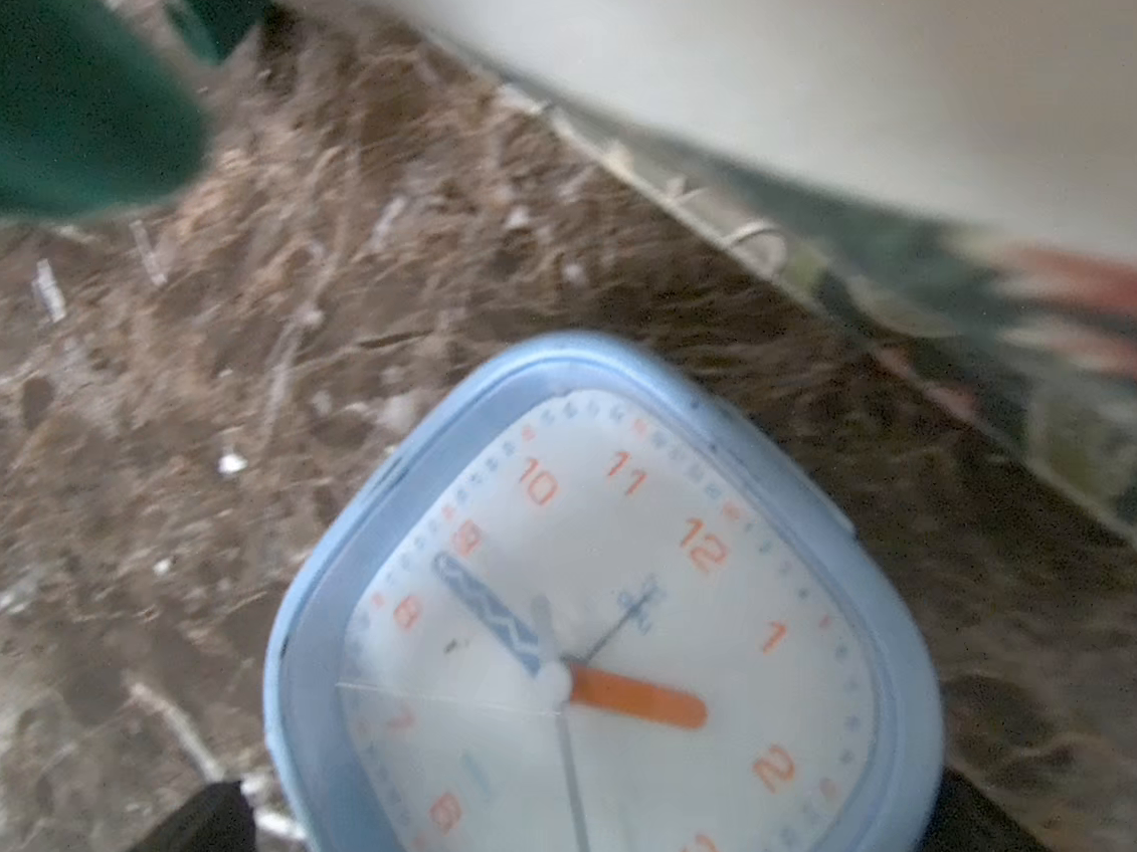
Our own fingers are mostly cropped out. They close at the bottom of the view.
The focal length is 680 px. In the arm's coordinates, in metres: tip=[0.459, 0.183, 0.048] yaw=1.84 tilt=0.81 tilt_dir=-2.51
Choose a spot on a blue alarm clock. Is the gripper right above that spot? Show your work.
Blue alarm clock: at (602, 704)
Going straight down, the gripper lands at: (591, 810)
Offset right in the image ≈ 0.002 m
Offset up in the image ≈ 0.013 m
Image right, in the arm's axes = (cos(yaw), sin(yaw)) = (cos(1.84), sin(1.84)) = (-0.266, 0.964)
Image up, in the arm's axes = (-sin(yaw), cos(yaw)) = (-0.964, -0.266)
Move = offset right · image right + offset up · image up = 0.002 · (-0.266, 0.964) + 0.013 · (-0.964, -0.266) = (-0.013, -0.002) m
New position = tip + move = (0.459, 0.183) + (-0.013, -0.002) = (0.446, 0.181) m
Distance to move = √((-0.013)² + (-0.002)²) = 0.013 m
Lined up (within 0.02 m)? 0.013 < 0.02, so yes
